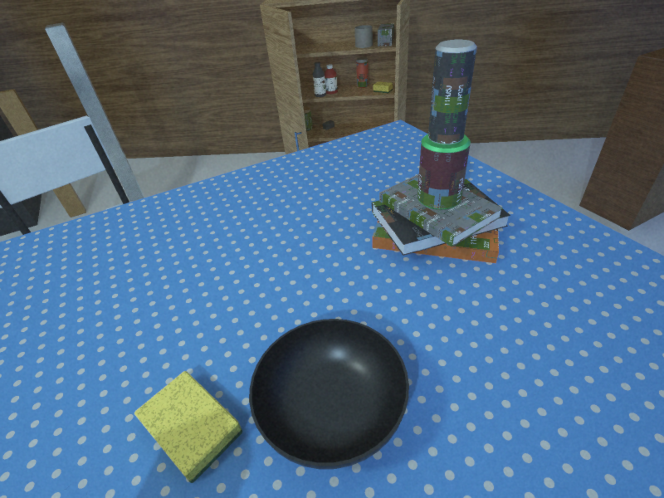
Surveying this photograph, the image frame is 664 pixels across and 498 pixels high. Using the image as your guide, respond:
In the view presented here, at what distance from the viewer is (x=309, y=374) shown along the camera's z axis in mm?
496

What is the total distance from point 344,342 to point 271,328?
0.122m

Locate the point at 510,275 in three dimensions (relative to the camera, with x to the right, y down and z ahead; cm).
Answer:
(28.1, 4.3, 60.9)

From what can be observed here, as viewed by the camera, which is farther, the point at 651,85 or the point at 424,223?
the point at 651,85

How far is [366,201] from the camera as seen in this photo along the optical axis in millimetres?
804

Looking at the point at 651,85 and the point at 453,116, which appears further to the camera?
the point at 651,85

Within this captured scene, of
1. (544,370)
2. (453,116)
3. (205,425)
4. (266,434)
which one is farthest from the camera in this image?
(453,116)

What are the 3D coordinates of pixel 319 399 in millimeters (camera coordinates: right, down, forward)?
(-16, 184, 472)

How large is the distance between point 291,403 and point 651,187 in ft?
7.023

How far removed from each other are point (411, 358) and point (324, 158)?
604 mm

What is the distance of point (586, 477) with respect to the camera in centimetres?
38.9

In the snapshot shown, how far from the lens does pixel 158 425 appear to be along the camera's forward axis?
44.2 centimetres

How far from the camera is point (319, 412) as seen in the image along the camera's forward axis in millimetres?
459

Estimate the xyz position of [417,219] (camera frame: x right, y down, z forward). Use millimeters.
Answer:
(142, -49, 642)

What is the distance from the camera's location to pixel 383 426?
42.5 cm

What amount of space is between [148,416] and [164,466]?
0.190 feet

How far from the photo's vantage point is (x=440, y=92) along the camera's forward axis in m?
0.536

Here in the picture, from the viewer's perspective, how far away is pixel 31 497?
417 millimetres

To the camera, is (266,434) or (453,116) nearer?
(266,434)

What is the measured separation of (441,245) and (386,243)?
9.2 centimetres

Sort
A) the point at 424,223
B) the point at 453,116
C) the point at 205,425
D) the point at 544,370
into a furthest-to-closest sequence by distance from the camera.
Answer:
the point at 424,223 > the point at 453,116 > the point at 544,370 > the point at 205,425

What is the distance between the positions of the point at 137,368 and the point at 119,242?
32.7 centimetres

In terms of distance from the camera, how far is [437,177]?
60.4 cm
